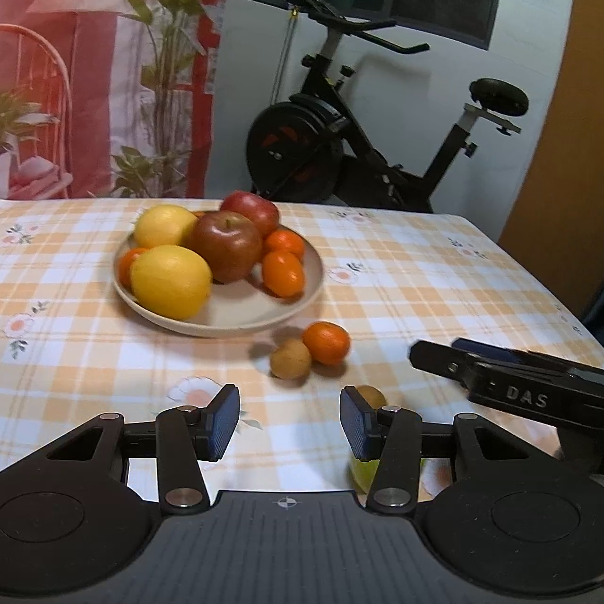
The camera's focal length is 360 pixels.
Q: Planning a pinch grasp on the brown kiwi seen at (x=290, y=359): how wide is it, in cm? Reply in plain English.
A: The real-world width of the brown kiwi seen at (x=290, y=359) is close to 2.9 cm.
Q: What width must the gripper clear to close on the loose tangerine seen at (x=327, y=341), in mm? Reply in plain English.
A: Edge to edge, the loose tangerine seen at (x=327, y=341) spans 36 mm.
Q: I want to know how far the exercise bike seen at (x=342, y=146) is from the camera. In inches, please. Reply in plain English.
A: The exercise bike seen at (x=342, y=146) sits 49.0 in from the camera.
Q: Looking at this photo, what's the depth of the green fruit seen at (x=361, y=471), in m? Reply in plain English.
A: The depth of the green fruit seen at (x=361, y=471) is 0.180 m.
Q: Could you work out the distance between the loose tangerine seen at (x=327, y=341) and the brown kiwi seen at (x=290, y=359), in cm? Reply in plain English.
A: In the real scene, the loose tangerine seen at (x=327, y=341) and the brown kiwi seen at (x=290, y=359) are separated by 3.0 cm, point to point.
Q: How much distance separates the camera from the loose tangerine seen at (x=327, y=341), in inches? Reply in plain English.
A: Seen from the camera, the loose tangerine seen at (x=327, y=341) lies at a depth of 9.8 in.
